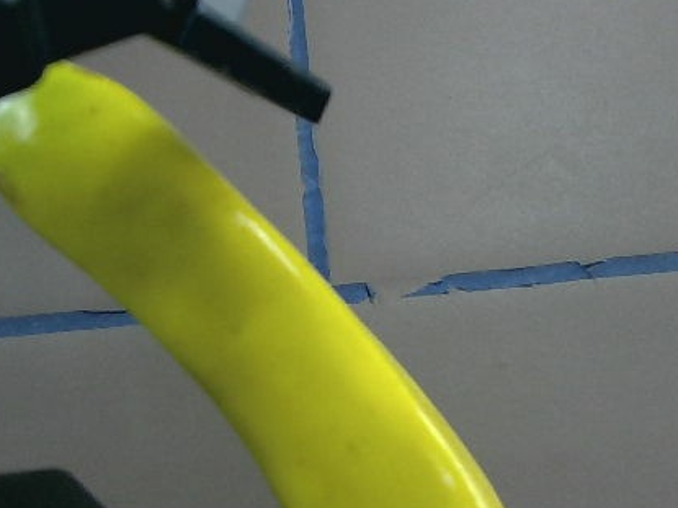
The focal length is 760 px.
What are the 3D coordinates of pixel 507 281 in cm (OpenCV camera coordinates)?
(8.0, 1.3, 35.6)

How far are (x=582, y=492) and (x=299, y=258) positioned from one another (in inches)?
8.90

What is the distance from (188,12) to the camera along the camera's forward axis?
11.8 centimetres

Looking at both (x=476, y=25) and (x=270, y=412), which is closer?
(x=270, y=412)

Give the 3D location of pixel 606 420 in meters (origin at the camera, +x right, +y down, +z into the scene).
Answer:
(0.117, 0.073, 0.325)

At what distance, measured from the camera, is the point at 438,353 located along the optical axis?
0.34 metres

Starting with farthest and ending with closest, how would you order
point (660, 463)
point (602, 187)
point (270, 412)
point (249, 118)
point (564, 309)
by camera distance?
point (249, 118)
point (602, 187)
point (564, 309)
point (660, 463)
point (270, 412)

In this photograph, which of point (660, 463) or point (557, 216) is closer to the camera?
point (660, 463)

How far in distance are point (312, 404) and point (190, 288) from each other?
3.1cm

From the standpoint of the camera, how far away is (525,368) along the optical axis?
33.8 cm

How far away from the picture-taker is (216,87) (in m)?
0.41

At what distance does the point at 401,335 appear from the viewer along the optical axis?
348 mm

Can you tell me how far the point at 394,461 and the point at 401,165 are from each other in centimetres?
27.6

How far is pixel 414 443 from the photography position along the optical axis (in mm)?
125

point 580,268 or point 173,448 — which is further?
point 580,268

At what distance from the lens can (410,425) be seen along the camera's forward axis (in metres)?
0.13

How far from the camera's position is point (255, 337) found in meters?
0.13

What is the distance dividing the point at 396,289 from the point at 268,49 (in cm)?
23.7

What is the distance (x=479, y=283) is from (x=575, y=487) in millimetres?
101

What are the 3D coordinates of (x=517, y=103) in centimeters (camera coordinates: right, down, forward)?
(9.5, -8.0, 39.9)

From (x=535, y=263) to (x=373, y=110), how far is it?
0.392 feet

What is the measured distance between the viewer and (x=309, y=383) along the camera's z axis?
0.424 feet

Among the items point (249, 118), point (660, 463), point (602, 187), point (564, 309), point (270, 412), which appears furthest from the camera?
point (249, 118)
